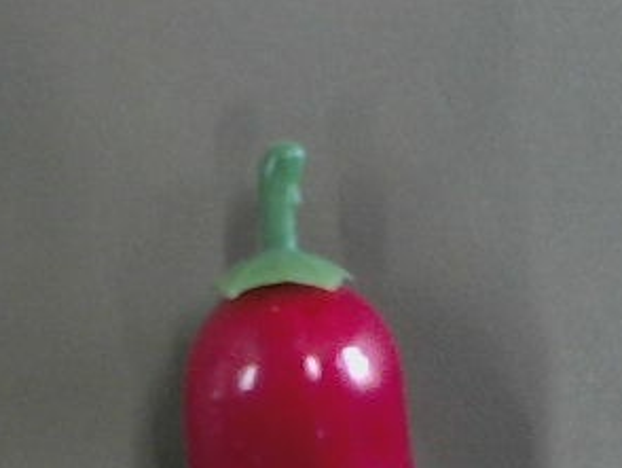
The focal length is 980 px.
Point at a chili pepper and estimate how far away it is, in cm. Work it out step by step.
Pixel: (297, 405)
Edges: (184, 395), (401, 369)
Span in pixels = √((401 − 184)² + (395 − 369)²) = 219 px
Physical span ≈ 3.1 cm
Distance = focal length × physical span ÷ span in pixels = 980 × 3.1 ÷ 219 = 13.9 cm
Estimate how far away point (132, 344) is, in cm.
16.0
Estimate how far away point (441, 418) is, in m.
0.161
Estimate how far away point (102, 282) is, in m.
0.160
